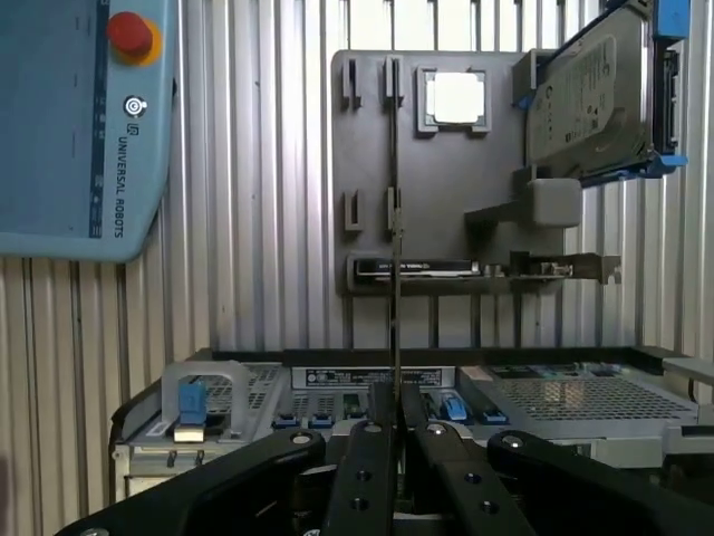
[request] Which one is farther, camera-wise: the point at [93, 230] or the point at [658, 309]?
[reply] point at [658, 309]
[request] Less than 20 centimetres between the lens and the point at [515, 297]? Yes or no?
[reply] no
[request] How far off is the point at [314, 351] from whoever took this picture, in cm?
[reply] 38.1
[request] Are the camera and the point at [629, 54] separated by more than 10 centimetres? Yes or no?
[reply] yes
[request] Determine the distance from the point at [93, 230] to the point at [658, 309]. (Unit: cm)
[reply] 50.7
[request] How far is the point at [582, 327] from me, looking through this camera, in cm?
[reply] 41.1
